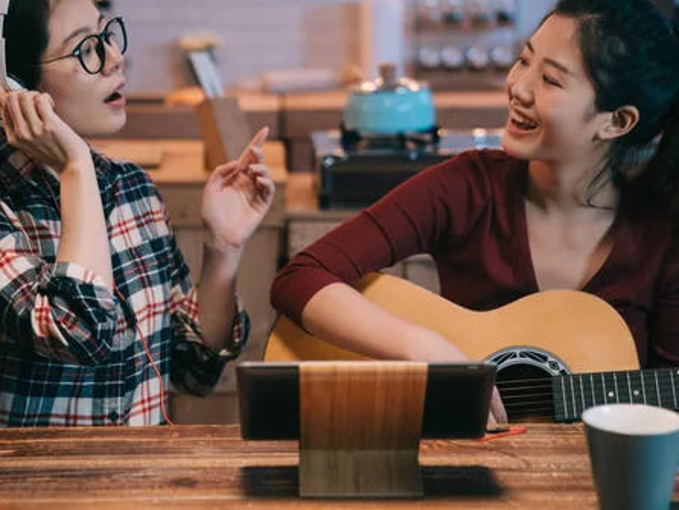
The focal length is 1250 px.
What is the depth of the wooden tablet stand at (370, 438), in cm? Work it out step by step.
Endpoints: (362, 361), (362, 497)
True size ≈ 15.5 cm
Size in pixels = 497 − 361 = 136 px
Distance from the camera = focal length × true size ÷ size in pixels = 1250 × 15.5 ÷ 136 = 142.5 cm
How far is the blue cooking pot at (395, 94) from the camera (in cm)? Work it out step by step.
Endpoints: (344, 107), (435, 107)
True size ≈ 24.4 cm
Size in pixels = 435 − 344 = 91 px
Distance from the camera = focal length × true size ÷ size in pixels = 1250 × 24.4 ÷ 91 = 335.2 cm
